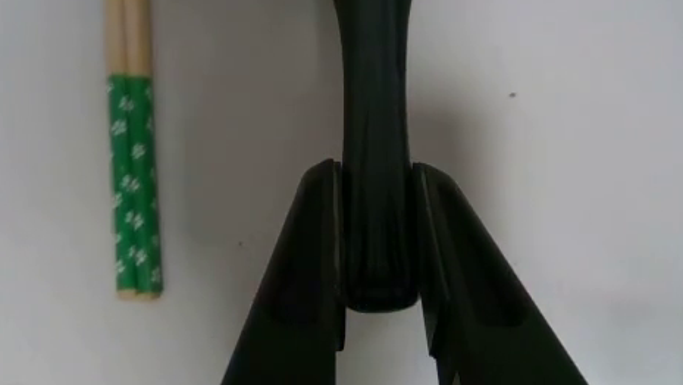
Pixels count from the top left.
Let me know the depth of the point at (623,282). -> approx. 0.174 m
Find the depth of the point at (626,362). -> approx. 0.173 m
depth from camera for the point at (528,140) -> approx. 0.169 m
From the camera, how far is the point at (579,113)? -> approx. 0.167 m
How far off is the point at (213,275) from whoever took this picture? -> approx. 0.170 m
